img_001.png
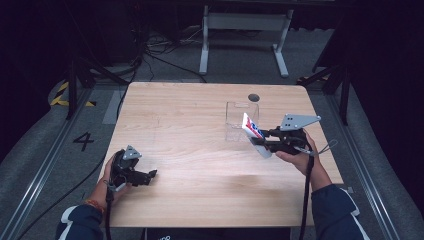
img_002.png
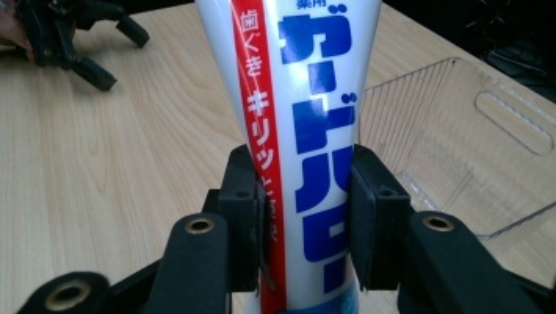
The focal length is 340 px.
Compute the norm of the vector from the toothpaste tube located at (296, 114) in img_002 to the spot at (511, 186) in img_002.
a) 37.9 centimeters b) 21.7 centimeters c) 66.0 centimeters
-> b
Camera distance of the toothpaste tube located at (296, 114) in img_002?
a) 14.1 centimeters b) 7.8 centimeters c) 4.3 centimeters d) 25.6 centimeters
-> b
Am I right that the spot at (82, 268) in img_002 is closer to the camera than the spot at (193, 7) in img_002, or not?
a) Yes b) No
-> a
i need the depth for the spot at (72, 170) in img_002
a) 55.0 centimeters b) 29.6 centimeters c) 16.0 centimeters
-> b
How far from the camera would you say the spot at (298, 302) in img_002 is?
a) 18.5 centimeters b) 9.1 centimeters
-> b
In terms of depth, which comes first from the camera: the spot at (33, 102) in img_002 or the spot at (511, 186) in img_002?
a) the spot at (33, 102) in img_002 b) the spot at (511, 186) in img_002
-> b
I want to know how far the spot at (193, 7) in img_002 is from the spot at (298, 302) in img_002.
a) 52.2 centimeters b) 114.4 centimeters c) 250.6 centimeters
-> a
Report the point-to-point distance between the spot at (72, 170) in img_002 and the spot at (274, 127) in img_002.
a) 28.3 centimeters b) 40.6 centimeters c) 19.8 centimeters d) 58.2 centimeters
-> a
